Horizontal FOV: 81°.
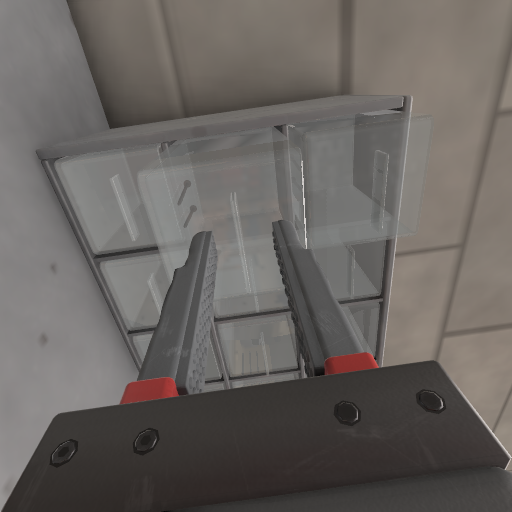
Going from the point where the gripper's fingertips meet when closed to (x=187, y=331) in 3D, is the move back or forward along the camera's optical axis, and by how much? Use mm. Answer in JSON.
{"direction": "back", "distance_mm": 74}

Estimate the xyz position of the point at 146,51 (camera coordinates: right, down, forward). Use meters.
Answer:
(-0.126, -0.235, 0.341)

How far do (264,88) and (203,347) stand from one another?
0.357 meters

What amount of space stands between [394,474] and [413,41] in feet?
1.485

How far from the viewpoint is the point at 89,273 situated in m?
0.284

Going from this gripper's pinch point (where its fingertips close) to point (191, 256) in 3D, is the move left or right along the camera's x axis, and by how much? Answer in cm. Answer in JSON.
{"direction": "left", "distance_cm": 2.4}

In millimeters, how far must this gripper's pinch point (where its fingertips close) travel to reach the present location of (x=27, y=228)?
165

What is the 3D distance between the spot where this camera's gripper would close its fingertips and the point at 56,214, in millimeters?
181

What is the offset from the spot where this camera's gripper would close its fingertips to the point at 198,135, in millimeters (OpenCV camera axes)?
(-39, -86, 67)

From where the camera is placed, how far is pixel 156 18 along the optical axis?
1.074 feet

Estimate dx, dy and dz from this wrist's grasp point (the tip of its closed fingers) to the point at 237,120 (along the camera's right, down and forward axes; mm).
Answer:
(-8, -97, 64)

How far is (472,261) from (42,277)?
604 millimetres

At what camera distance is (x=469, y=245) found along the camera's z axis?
49.3cm

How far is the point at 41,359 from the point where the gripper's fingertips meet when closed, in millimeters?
172

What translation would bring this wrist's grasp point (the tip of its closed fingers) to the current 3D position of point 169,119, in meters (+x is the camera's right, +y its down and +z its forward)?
(-0.103, -0.164, 0.208)

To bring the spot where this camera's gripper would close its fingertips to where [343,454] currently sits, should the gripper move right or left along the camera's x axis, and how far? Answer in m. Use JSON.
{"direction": "right", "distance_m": 0.021}

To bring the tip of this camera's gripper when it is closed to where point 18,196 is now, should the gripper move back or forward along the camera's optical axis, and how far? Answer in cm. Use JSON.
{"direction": "forward", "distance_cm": 4.2}

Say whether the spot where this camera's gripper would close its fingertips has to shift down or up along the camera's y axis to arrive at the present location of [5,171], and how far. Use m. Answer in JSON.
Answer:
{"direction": "up", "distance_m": 0.048}

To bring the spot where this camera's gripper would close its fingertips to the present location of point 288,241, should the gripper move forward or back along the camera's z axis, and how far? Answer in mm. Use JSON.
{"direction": "back", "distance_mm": 29}

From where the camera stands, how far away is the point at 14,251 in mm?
200
